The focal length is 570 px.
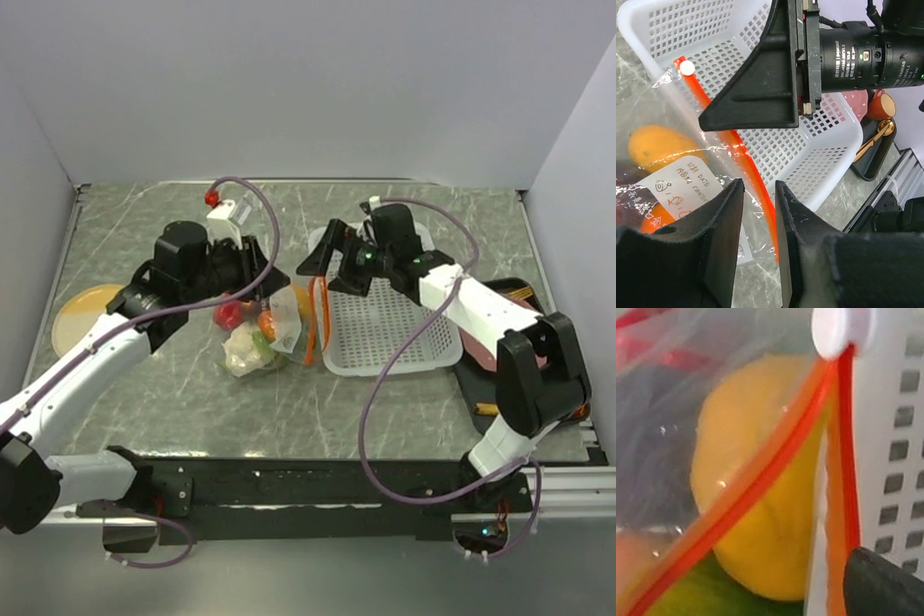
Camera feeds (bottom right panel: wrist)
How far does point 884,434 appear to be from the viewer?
17.3 cm

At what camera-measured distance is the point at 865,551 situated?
0.14 metres

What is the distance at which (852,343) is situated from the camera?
0.16m

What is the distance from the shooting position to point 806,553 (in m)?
0.19

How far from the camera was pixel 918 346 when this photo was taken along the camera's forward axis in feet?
0.56

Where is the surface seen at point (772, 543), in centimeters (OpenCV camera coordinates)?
(0.1, 2.7, 19.2)

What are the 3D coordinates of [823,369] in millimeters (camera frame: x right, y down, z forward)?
(14, -25, 160)

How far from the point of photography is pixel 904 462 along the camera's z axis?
0.18 metres

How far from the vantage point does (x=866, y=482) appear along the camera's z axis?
0.17 metres

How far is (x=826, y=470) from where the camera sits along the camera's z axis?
0.17 metres

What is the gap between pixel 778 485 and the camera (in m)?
0.19
